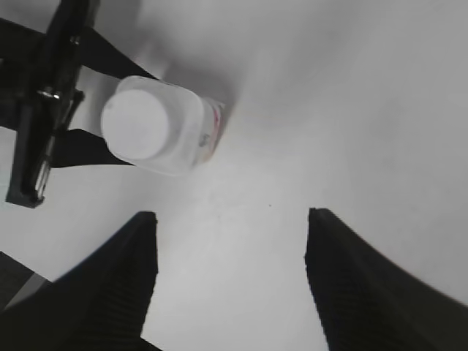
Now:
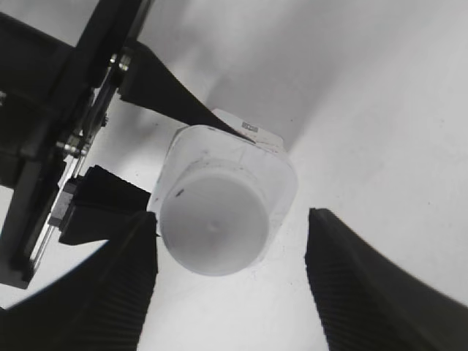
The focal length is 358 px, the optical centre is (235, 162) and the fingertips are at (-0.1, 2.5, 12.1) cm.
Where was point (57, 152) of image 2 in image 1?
[42, 101]
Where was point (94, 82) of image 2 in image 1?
[62, 57]
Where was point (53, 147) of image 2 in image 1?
[36, 94]
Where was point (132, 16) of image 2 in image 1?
[85, 13]
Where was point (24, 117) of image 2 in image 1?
[16, 72]
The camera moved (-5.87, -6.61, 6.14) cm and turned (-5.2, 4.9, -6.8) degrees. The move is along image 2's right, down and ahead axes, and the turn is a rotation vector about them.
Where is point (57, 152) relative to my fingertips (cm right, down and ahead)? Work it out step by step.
Match in image 1: (42, 101)
Lens distortion: small
With the camera's turn undone = (42, 101) rotated by (5.2, -4.9, 6.8) degrees = (7, 37)
Shift in y = 37 - 152 = -115 px
Pixels from centre = 37 - 162 = -125 px
Depth = (focal length * move down - pixels from centre * move ahead) / shift = (358 * (-6.61) - (-125) * 6.14) / (-115) = (-2366.38 - (-767.5)) / (-115) = -1598.88 / (-115) = 13.9 cm
Right of the camera = (x - centre x) * depth / focal length = (57 - 235) * 13.9 / 358 = -6.9 cm
Down from the camera = (y - centre y) * depth / focal length = (152 - 162) * 13.9 / 358 = -0.4 cm
From the fingertips = (right, down, depth) - fingertips = (-6.9, -0.4, 13.9) - (-0.1, 2.5, 12.1) = (-6.8, -2.9, 1.8) cm
Between the fingers? no
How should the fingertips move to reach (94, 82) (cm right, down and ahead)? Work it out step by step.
Match in image 1: (62, 57)
Lens distortion: small
With the camera's turn undone = (62, 57) rotated by (5.2, -4.9, 6.8) degrees = (33, -9)
Shift in y = -9 - 82 = -91 px
Pixels from centre = -9 - 162 = -171 px
Depth = (focal length * move down - pixels from centre * move ahead) / shift = (358 * (-6.61) - (-171) * 6.14) / (-91) = (-2366.38 - (-1049.94)) / (-91) = -1316.44 / (-91) = 14.5 cm
Right of the camera = (x - centre x) * depth / focal length = (94 - 235) * 14.5 / 358 = -5.7 cm
Down from the camera = (y - centre y) * depth / focal length = (82 - 162) * 14.5 / 358 = -3.2 cm
From the fingertips = (right, down, depth) - fingertips = (-5.7, -3.2, 14.5) - (-0.1, 2.5, 12.1) = (-5.6, -5.7, 2.4) cm
Between the fingers? no
